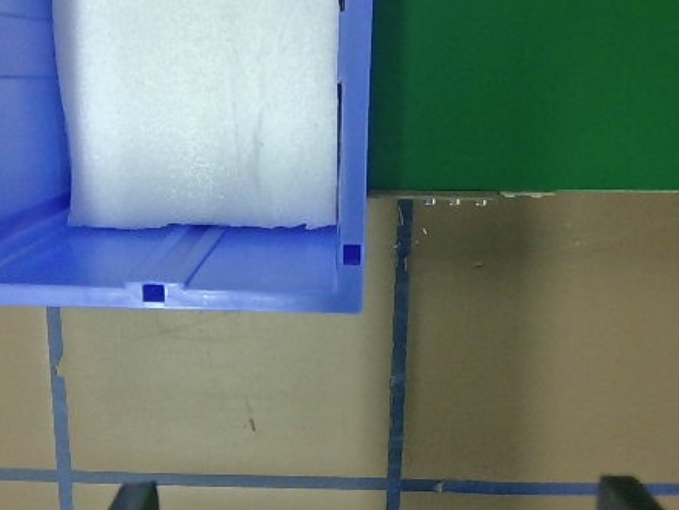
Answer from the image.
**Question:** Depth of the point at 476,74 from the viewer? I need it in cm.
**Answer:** It's 38.4 centimetres away.

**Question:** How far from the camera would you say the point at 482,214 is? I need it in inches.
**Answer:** That's 18.7 inches.

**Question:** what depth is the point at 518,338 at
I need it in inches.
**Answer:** The point at 518,338 sits about 19.5 inches away.

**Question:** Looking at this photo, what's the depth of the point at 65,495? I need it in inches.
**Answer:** The point at 65,495 sits about 20.6 inches away.

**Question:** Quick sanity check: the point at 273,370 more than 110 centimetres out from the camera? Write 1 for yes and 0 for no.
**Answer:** 0

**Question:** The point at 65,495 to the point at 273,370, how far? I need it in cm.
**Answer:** It's about 18.4 centimetres.

